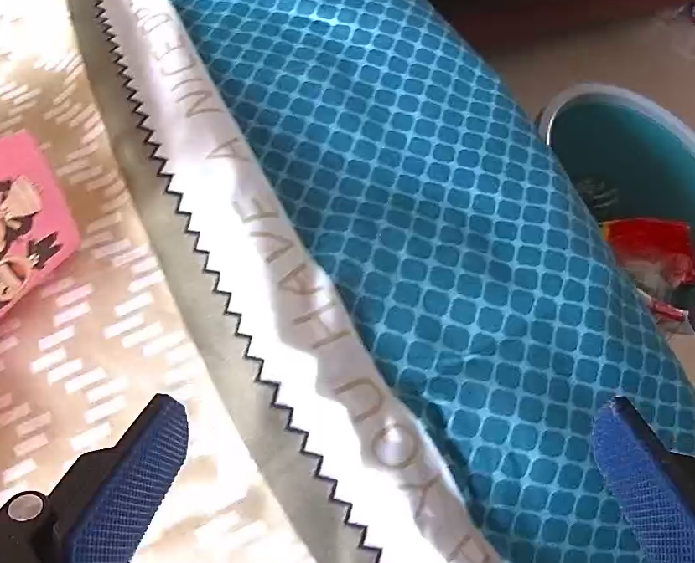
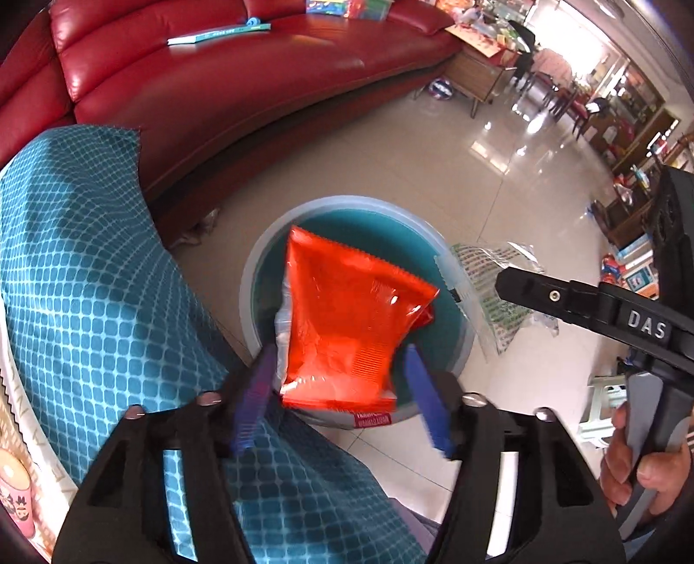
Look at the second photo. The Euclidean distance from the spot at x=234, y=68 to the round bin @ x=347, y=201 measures 45.8 centimetres.
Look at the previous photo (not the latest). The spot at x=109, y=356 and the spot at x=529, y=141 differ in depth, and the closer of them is the spot at x=109, y=356.
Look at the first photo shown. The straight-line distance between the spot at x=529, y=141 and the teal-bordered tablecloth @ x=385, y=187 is 8.4 centimetres.
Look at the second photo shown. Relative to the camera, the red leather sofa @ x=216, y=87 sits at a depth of 38.2 centimetres.
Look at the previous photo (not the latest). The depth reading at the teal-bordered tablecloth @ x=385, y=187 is 23.2 centimetres.
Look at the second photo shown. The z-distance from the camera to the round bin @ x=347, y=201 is 28.1 centimetres.
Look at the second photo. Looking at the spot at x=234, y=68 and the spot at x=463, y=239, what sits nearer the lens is the spot at x=234, y=68.
